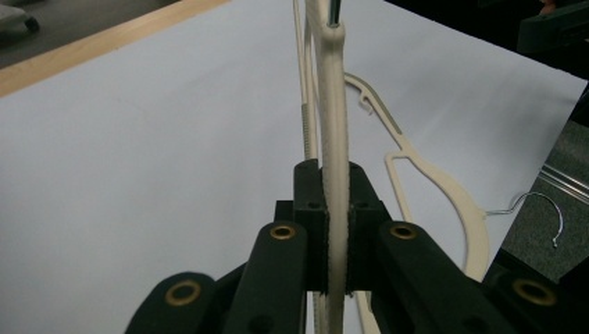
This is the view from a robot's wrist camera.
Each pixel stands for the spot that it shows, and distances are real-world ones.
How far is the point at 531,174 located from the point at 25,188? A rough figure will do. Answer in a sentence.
The actual distance between the point at 531,174 and the point at 25,188 is close to 49 cm.

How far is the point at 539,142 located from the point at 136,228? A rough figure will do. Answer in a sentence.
The actual distance between the point at 539,142 and the point at 136,228 is close to 42 cm.

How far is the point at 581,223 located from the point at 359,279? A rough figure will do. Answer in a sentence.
The actual distance between the point at 581,223 and the point at 359,279 is close to 110 cm.

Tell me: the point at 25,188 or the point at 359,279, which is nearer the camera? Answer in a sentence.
In the comparison between the point at 25,188 and the point at 359,279, the closer to the camera is the point at 359,279.

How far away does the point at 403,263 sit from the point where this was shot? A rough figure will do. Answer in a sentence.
The point at 403,263 sits 6 cm from the camera.

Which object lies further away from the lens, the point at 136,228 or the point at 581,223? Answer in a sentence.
Of the two, the point at 136,228 and the point at 581,223, the farther is the point at 581,223.

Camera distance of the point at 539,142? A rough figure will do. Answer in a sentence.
The distance between the lens and the point at 539,142 is 33 cm.

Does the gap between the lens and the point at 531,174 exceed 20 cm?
Yes

